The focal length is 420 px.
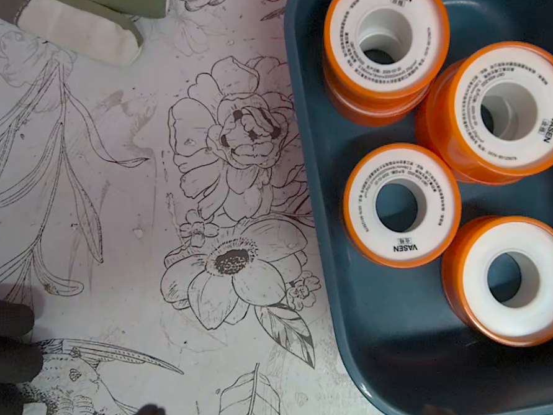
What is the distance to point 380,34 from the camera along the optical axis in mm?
259

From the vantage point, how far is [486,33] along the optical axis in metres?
0.28

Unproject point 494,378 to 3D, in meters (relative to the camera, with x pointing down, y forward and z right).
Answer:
(0.089, 0.228, 0.122)

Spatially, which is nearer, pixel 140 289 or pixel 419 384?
pixel 419 384

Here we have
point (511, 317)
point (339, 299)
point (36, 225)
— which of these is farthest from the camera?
point (36, 225)

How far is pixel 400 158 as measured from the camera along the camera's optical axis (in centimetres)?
25.1

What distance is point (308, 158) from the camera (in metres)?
0.22

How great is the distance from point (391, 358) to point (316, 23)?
0.659 ft

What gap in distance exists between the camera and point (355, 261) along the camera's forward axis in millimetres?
273

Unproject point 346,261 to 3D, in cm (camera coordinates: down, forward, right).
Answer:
(3.3, 27.3, 4.6)

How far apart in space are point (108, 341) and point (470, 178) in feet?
0.83

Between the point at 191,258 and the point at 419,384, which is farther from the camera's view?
the point at 191,258

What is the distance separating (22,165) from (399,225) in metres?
0.26

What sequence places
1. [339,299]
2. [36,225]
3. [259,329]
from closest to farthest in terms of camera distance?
[339,299] < [259,329] < [36,225]

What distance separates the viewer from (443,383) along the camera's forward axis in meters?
0.23

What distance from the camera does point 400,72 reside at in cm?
23.3

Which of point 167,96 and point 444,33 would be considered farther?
point 167,96

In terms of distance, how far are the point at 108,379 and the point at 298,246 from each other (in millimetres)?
150

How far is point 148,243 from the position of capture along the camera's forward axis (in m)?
0.29

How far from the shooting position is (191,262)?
11.31 inches

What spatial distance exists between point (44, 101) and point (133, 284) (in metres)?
0.14

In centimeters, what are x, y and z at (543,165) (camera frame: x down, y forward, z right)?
(-2.1, 21.4, 14.3)

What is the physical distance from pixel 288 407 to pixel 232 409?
3.6 cm
